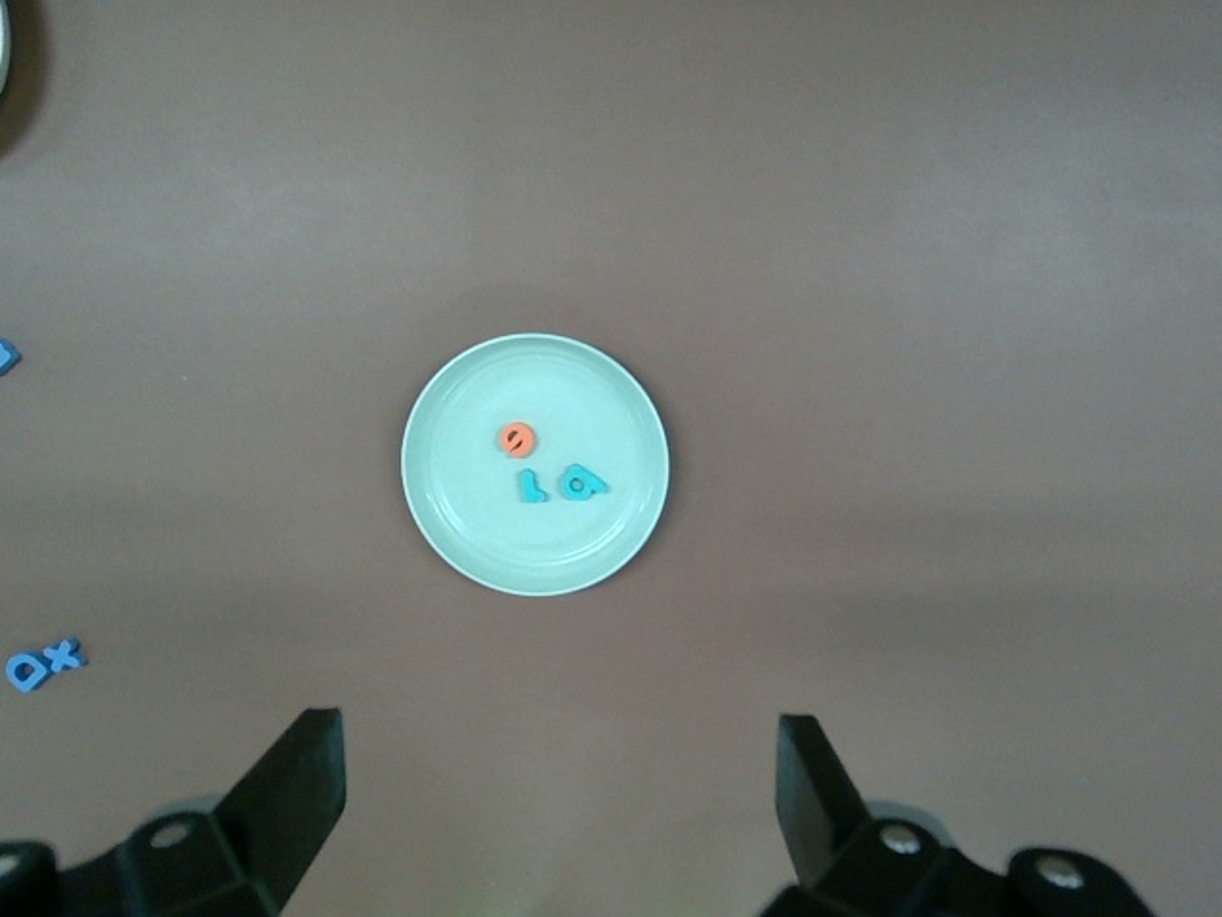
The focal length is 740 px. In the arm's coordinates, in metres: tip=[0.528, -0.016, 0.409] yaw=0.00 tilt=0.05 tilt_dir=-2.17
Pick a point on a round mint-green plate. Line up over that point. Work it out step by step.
Round mint-green plate: pixel (592, 415)
Spot straight below the gripper: (609, 459)
Offset right in the image ≈ -0.013 m
Offset up in the image ≈ 0.034 m
Image right, in the arm's axes = (cos(yaw), sin(yaw)) = (cos(0.00), sin(0.00)) = (1.000, 0.000)
Image up, in the arm's axes = (-sin(yaw), cos(yaw)) = (0.000, 1.000)
Move = offset right × image right + offset up × image up = -0.013 × (1.000, 0.000) + 0.034 × (0.000, 1.000) = (-0.013, 0.034) m
Target = tip + move = (0.528, -0.016) + (-0.013, 0.034) = (0.515, 0.018) m
Length of the move = √((-0.013)² + 0.034²) = 0.036 m
Lined up to begin with (within 0.02 m)? 0.036 ≥ 0.02, so no
